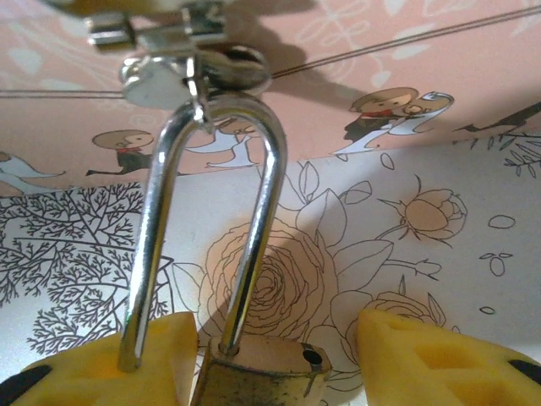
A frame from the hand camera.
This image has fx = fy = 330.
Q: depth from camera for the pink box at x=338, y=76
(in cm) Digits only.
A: 7
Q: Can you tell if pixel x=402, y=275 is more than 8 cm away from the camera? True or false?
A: True.
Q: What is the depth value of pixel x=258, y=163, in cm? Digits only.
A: 10
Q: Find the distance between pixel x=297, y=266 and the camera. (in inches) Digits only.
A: 4
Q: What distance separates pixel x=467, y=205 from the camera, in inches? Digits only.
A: 4
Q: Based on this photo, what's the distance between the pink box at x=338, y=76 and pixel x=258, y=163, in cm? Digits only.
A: 4
